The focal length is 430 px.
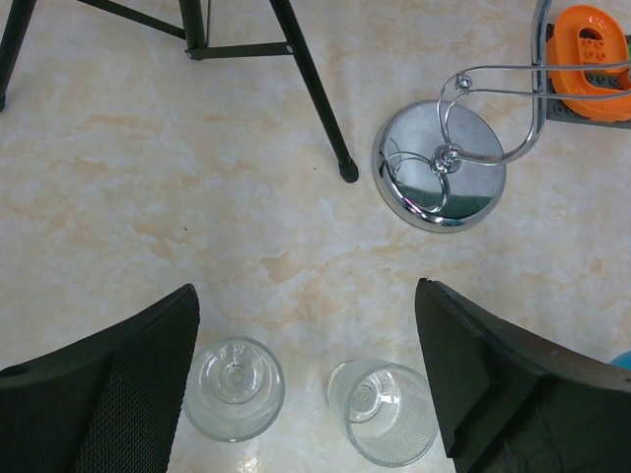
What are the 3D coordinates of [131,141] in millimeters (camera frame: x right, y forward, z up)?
(-182, 419, 94)

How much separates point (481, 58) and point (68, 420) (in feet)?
1.828

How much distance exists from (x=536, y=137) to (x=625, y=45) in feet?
0.999

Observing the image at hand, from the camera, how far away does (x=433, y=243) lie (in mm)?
446

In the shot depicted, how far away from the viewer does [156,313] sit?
11.2 centimetres

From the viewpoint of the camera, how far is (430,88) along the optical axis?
1.601 ft

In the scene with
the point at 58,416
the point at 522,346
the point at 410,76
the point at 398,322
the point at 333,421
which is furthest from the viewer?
the point at 410,76

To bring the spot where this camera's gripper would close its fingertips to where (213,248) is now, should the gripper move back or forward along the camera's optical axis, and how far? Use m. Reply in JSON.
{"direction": "forward", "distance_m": 0.259}

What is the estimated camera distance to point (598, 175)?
498 millimetres

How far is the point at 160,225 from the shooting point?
1.330 ft

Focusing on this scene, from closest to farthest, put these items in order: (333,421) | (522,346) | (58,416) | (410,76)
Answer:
1. (58,416)
2. (522,346)
3. (333,421)
4. (410,76)

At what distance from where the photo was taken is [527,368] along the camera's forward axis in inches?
2.95

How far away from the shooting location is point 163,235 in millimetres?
404

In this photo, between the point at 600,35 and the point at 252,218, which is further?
the point at 600,35

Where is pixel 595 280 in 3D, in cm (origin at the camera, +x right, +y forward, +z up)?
(30.7, 46.6, -4.8)

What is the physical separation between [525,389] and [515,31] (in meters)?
0.573

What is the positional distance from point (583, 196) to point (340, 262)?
29.8 cm

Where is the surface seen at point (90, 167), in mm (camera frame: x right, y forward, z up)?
(-218, 407, 67)

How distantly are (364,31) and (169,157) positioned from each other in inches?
10.47

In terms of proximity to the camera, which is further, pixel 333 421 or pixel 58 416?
pixel 333 421

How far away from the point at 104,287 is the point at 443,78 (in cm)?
42.5

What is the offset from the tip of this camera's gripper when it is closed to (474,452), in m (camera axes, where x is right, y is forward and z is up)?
(0.038, -0.052, -0.030)

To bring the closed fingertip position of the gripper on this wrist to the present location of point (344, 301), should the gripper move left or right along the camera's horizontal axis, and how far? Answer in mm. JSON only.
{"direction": "right", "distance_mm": 29}

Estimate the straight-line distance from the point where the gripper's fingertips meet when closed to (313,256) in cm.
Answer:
27.3

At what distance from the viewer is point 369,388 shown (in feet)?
1.242

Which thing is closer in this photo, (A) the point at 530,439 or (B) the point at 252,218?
(A) the point at 530,439

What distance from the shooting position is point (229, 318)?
1.302ft
